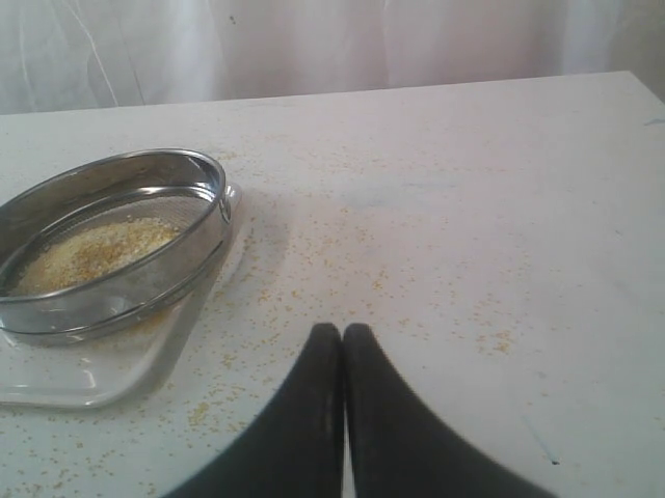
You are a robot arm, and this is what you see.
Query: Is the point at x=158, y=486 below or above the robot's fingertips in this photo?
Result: below
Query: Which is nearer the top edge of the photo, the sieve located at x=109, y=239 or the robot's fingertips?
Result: the sieve located at x=109, y=239
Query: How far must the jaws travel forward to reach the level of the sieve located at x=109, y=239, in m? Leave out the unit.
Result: 0.301
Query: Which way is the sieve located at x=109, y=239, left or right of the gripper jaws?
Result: left
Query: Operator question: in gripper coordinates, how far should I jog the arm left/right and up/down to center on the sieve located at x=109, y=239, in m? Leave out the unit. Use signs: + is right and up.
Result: [-0.183, -0.085]
